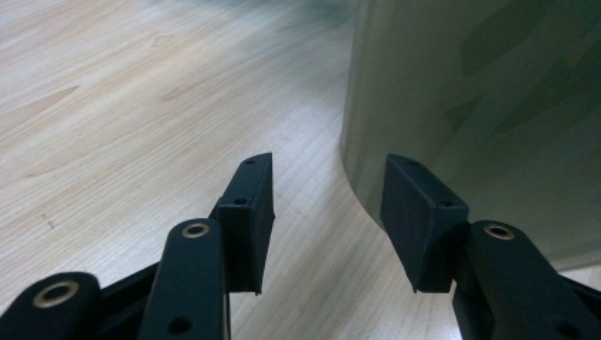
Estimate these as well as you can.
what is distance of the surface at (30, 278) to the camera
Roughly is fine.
15 cm

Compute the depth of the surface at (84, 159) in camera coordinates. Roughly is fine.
19 cm

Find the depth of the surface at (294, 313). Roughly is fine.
15 cm

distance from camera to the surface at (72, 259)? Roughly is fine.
16 cm

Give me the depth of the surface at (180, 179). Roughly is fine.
19 cm

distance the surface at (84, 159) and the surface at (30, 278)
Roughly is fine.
7 cm

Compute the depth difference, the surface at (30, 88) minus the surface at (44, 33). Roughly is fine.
-3 cm

